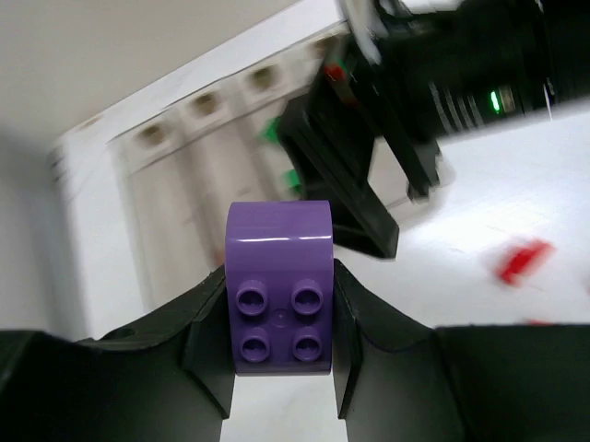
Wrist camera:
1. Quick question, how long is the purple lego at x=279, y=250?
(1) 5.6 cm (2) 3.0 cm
(1) 5.6 cm
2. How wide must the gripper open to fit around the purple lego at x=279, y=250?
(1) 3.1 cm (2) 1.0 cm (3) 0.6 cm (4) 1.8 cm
(1) 3.1 cm
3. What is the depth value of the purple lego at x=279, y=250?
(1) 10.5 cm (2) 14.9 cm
(1) 10.5 cm
